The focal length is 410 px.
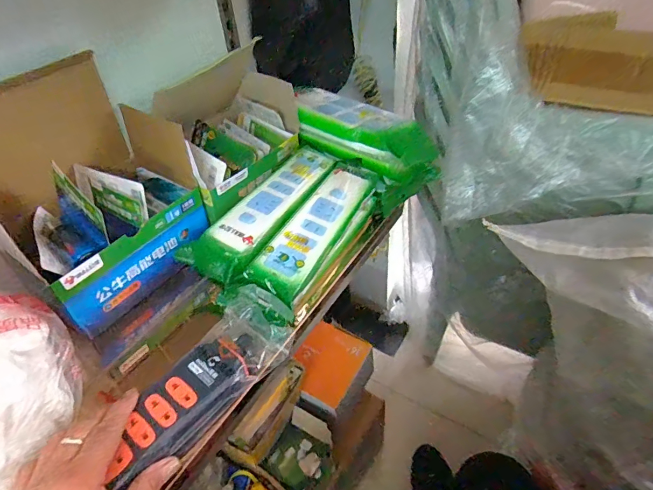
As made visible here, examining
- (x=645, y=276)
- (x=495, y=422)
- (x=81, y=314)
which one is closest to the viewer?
(x=81, y=314)

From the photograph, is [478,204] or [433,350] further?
[433,350]

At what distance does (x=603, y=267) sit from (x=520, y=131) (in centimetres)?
22.0

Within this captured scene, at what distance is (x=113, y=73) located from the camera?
0.56m

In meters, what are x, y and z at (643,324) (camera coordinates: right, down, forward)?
(0.304, 0.077, 0.413)

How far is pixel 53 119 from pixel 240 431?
545 mm

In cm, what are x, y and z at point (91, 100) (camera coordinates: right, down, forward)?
(-26.0, -15.9, 44.5)

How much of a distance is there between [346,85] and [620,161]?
49.2 centimetres

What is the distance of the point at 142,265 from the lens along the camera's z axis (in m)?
0.44

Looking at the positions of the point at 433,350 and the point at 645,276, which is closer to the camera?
the point at 645,276

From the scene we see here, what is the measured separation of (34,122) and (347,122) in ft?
1.15

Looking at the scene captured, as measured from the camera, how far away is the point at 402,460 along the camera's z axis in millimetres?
1106

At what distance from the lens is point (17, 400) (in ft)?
0.88

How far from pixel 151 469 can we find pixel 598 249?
1.679 feet

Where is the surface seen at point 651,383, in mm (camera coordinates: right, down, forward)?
(313, 133, 414)

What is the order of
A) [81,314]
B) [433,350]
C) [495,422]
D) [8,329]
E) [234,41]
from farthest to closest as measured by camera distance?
[433,350] > [495,422] > [234,41] > [81,314] > [8,329]

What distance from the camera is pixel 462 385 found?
112.8 centimetres

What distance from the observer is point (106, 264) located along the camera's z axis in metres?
0.40

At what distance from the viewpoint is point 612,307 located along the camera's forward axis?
1.463 feet

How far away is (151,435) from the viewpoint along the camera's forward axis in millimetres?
324

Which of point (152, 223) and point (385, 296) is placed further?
point (385, 296)

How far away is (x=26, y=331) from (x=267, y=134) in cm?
39.4

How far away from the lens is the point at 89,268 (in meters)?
0.38
